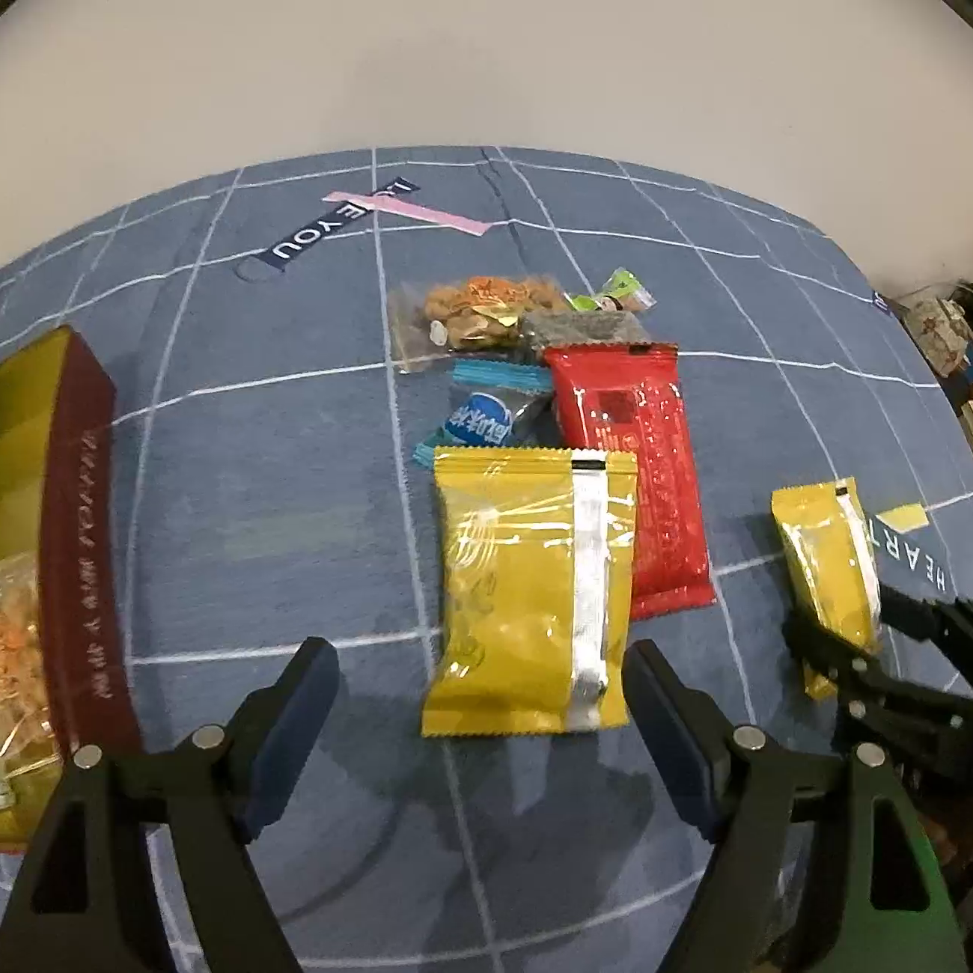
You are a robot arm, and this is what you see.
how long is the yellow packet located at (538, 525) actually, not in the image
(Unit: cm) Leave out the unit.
10.0
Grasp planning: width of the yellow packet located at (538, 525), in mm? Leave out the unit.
63
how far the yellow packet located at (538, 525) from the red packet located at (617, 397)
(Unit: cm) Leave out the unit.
6.2
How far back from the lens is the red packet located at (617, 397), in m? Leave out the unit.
0.170
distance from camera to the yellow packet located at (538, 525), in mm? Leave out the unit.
153
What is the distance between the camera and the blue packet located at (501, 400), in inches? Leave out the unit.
6.8
